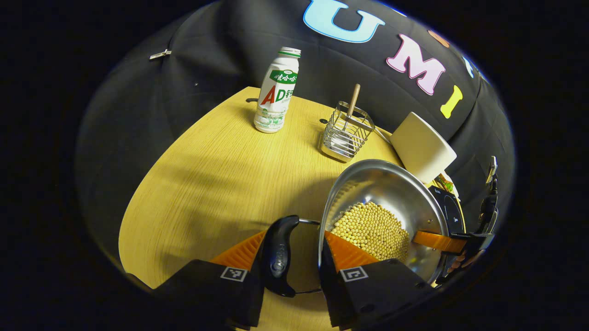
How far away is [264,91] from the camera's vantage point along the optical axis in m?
0.217

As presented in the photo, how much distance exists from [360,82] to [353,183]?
51.2 cm

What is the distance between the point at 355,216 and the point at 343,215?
0.023 meters

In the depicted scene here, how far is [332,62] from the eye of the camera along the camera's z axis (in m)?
0.395

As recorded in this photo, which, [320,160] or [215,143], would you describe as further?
[320,160]

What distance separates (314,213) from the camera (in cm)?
19.3

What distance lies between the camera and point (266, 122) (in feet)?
0.864

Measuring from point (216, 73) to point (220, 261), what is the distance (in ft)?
2.105

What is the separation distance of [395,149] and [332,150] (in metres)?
0.325

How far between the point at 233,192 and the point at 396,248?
0.282 metres

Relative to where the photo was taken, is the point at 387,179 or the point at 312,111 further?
the point at 312,111

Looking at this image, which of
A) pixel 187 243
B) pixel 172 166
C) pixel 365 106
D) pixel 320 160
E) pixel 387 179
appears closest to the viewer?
pixel 187 243

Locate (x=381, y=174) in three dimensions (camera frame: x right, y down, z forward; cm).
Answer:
(14.3, 1.2, 21.2)

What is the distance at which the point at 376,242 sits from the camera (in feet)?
0.577

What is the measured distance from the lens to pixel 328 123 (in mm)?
285

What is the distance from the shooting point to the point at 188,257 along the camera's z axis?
0.323ft

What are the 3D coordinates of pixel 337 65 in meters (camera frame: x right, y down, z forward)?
(0.164, -0.437, 0.405)

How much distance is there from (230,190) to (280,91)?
19.3 cm

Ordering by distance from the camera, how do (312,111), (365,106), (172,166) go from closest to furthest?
(172,166), (312,111), (365,106)

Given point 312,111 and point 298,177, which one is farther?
point 312,111

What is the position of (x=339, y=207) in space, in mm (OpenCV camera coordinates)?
(65, 64, 199)

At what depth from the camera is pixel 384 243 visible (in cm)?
17.6

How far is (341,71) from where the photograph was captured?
420mm
